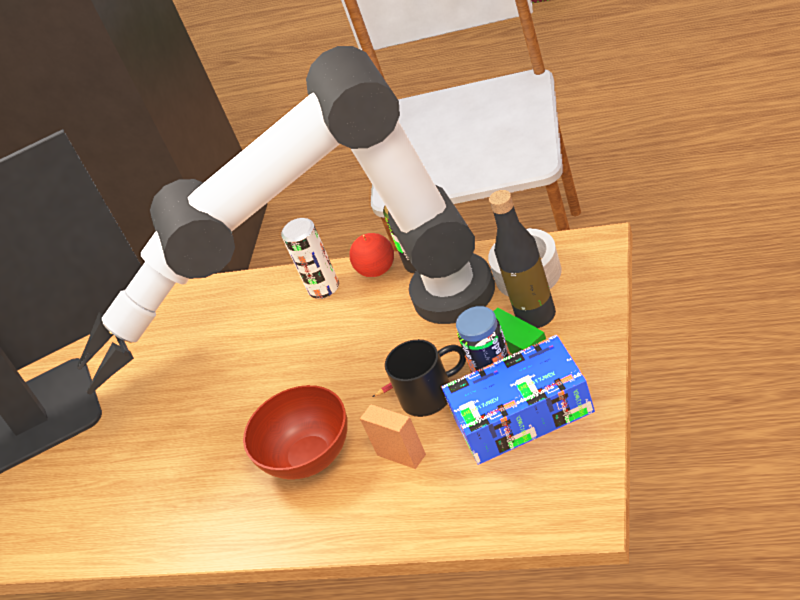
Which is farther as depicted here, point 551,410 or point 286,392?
point 286,392

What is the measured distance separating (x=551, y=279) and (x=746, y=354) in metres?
1.156

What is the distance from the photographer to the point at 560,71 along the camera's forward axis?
154.72 inches

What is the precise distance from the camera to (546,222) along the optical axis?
346.8 cm

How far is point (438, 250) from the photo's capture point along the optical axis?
6.168ft

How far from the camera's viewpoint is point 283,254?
3689 mm

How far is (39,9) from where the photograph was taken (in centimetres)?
302.6

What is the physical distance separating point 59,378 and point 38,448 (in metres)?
0.145

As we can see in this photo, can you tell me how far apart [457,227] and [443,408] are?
0.257 metres

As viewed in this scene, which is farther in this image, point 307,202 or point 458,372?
point 307,202

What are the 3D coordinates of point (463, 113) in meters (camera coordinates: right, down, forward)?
(0.151, -0.444, 3.124)

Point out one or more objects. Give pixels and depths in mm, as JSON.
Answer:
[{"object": "bottle", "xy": [520, 264], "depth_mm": 1827}, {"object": "bowl", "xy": [296, 432], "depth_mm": 1893}]

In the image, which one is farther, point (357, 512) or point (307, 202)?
point (307, 202)

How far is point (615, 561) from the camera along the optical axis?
5.325 ft

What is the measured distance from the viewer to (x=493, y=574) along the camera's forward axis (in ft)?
8.976

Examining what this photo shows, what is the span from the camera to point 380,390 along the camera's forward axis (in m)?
1.904

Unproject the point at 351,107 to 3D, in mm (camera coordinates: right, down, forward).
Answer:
(-62, -248, 1691)

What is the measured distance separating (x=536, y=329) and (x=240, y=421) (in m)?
0.460
